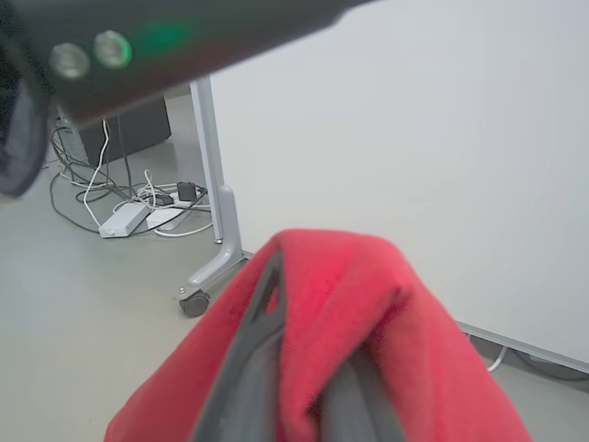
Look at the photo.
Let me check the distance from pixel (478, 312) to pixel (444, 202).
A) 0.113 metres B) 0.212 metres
B
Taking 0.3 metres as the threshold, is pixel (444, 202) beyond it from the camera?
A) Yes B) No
A
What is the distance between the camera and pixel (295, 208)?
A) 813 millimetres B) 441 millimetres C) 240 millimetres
A
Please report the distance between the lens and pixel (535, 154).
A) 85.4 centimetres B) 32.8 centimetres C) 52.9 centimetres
C
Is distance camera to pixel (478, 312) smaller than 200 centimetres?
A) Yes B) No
A
